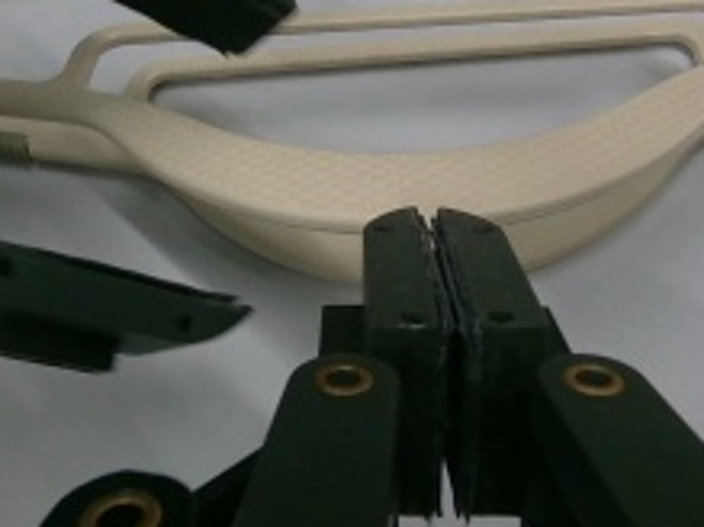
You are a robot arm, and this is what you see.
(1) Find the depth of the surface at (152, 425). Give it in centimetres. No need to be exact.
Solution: Around 15 cm.
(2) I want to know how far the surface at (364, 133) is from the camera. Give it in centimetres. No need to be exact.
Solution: The depth is 18 cm.
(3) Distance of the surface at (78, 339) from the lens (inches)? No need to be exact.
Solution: Approximately 4 in.
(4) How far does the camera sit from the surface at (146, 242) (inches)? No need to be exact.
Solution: That's 7 in.
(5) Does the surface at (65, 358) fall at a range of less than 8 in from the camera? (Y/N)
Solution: Y.
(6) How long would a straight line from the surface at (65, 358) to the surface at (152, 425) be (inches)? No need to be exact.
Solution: Somewhere around 2 in.
